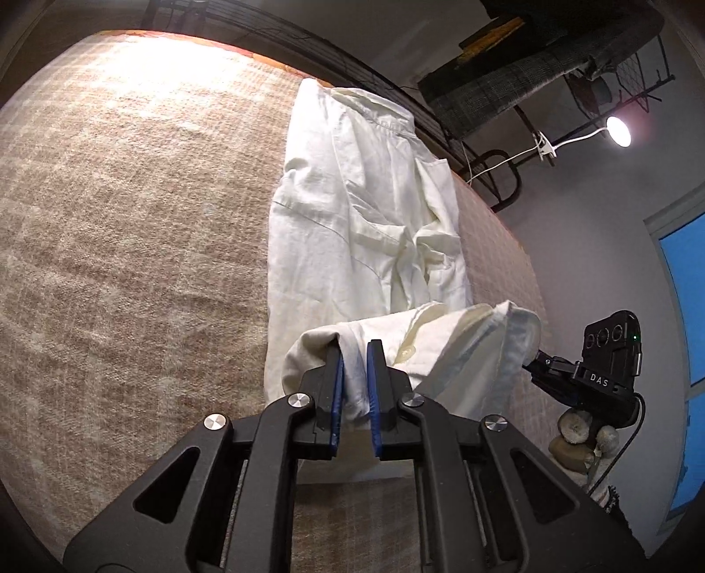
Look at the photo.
How much more distant from the viewpoint is the spot at pixel (549,254) than the spot at pixel (401,292)? (Unit: millimetres) Answer in a sentence.
In this image, the spot at pixel (549,254) is behind the spot at pixel (401,292) by roughly 891 mm.
Depth to the spot at pixel (220,77), please. (Unit: millimetres) Answer in a sentence.
The spot at pixel (220,77) lies at roughly 215 mm from the camera.
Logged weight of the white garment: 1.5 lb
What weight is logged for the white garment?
The white garment's logged weight is 1.5 lb.
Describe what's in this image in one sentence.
A two-jawed black gripper with blue-edged tips holds part of a white garment laid on a beige and brown checked surface, with a second device marked DAS at the right and a lit bulb in the background.
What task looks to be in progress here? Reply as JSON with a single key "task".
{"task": "folding a white garment on a checked cloth surface"}
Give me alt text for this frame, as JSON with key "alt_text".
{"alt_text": "Fisheye view of black gripper jaws holding a white garment on a beige checked surface, with a lit bulb and a window in the background"}
At what distance from the camera does the spot at pixel (331,400) appear? (Unit: millimetres) Answer in a sentence.
The spot at pixel (331,400) is at a depth of 78 mm.
How much farther than the spot at pixel (157,351) is the white trousers at (353,212) from the camera? (Unit: millimetres) Answer in a sentence.
How much farther the white trousers at (353,212) is than the spot at pixel (157,351) from the camera: 102 mm.
